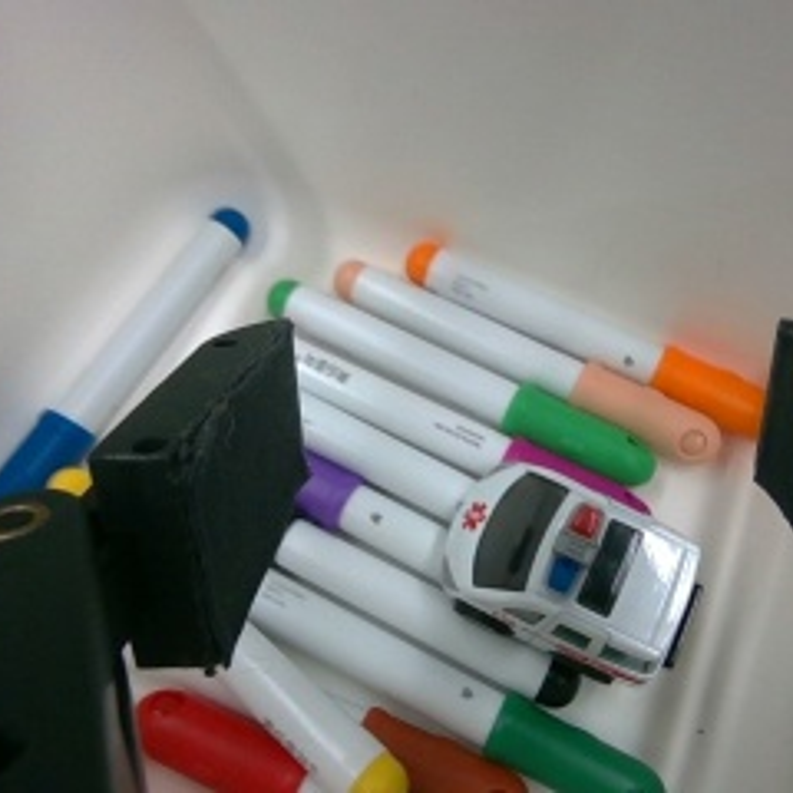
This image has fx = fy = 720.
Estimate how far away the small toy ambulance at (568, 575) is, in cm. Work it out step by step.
Actual size ≈ 4.2 cm
Opposite edges: (536, 645), (606, 496)
Apparent size = √((606 - 536)² + (645 - 496)²) = 165 px
Depth = focal length × actual size / apparent size = 720 × 4.2 / 165 = 18.3 cm
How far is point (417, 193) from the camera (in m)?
0.207
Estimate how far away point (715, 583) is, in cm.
21.5
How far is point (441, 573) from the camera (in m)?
0.196
